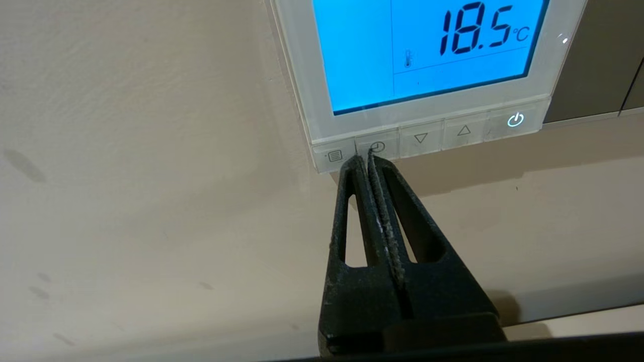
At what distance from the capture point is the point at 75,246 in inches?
7.51

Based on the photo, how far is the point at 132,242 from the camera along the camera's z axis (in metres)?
0.192

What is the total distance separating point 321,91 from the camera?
0.323ft

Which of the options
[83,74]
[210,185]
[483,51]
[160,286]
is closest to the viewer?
[483,51]

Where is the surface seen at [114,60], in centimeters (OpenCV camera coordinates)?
(-8.1, -4.8, 12.3)

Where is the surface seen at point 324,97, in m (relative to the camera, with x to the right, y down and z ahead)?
(0.000, -0.027, 0.100)

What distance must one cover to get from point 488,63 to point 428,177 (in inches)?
3.16

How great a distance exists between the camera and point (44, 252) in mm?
193

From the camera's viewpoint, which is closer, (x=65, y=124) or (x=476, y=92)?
(x=476, y=92)

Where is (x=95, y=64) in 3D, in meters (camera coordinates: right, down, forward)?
(-0.089, -0.046, 0.124)

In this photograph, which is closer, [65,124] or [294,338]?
[65,124]

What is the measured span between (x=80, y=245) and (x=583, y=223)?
31.1 centimetres

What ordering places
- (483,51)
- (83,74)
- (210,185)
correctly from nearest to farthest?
(483,51) < (83,74) < (210,185)

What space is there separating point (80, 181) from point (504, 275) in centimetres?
27.5

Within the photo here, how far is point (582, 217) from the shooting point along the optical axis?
200 millimetres

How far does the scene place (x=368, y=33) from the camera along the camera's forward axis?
89 millimetres

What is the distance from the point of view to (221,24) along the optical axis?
0.117 meters

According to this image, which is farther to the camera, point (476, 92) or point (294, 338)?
point (294, 338)

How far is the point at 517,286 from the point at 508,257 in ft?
0.142

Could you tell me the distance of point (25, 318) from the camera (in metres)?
0.239

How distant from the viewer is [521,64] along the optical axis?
0.099m

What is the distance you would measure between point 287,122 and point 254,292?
14.4 centimetres

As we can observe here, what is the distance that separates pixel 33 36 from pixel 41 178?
0.242 feet
